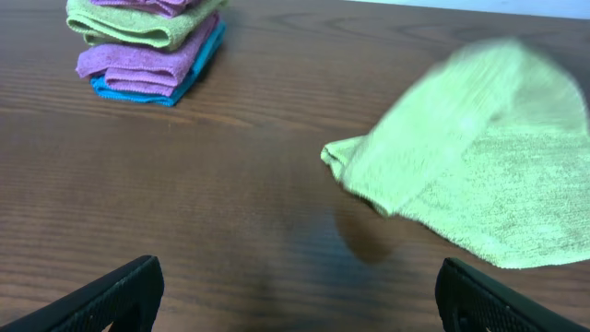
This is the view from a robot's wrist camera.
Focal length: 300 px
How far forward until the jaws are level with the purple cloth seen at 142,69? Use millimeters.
242

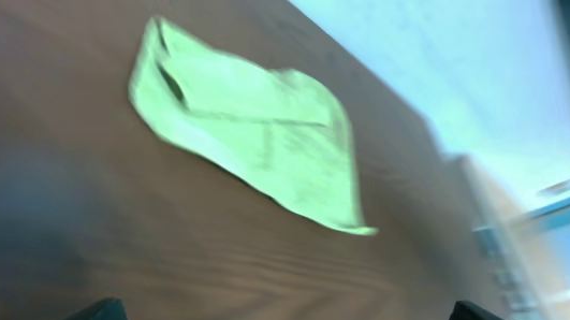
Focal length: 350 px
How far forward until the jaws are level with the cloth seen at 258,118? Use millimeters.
306

